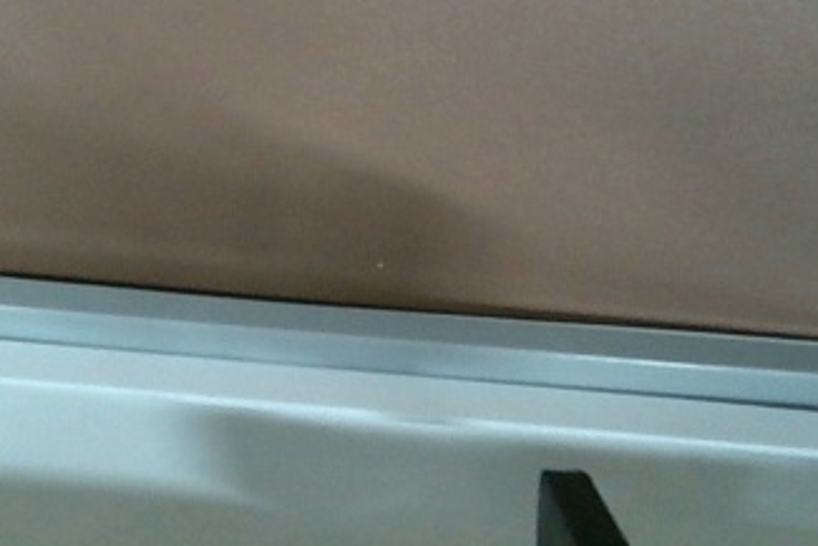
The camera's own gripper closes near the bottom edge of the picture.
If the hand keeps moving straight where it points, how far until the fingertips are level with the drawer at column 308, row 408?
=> I'd say 0.018 m.
